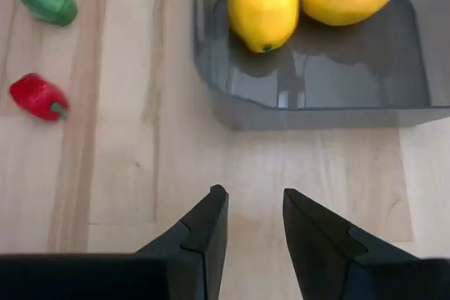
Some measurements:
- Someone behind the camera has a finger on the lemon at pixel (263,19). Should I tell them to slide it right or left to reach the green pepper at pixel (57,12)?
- left
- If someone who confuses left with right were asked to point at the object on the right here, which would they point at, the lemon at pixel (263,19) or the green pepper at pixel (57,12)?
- the green pepper
